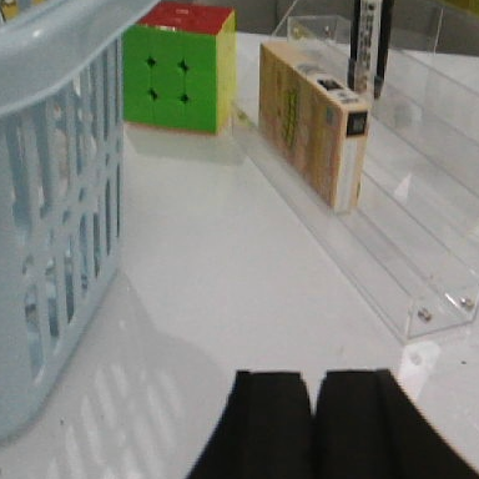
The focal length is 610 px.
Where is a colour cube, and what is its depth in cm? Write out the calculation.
Location: (177, 65)
Edge pixels: (179, 3), (179, 130)
Apparent size = 130 − 3 = 127 px
Physical size ≈ 12.0 cm
Distance = focal length × physical size / apparent size = 610 × 12.0 / 127 = 57.6 cm
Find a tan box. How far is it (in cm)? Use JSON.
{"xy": [307, 122], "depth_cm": 47.9}
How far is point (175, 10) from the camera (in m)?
0.57
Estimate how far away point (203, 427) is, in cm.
30.4
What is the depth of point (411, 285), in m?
0.41
